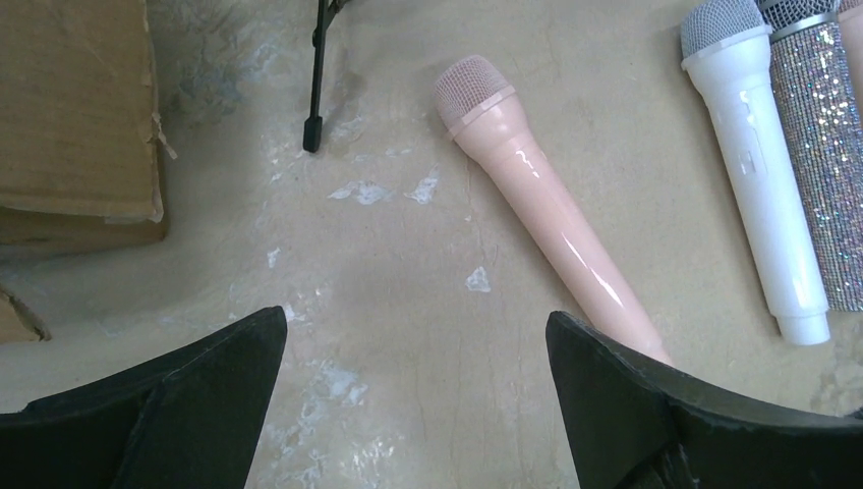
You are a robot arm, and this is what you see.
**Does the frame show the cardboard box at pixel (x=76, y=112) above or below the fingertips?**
The cardboard box at pixel (x=76, y=112) appears above the fingertips in the frame.

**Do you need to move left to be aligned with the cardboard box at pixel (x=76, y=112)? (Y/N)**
Y

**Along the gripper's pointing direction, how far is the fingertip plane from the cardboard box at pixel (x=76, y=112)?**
Roughly 2.9 inches ahead of the tips.

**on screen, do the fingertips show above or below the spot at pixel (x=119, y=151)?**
The fingertips appear below the spot at pixel (x=119, y=151) in the shot.

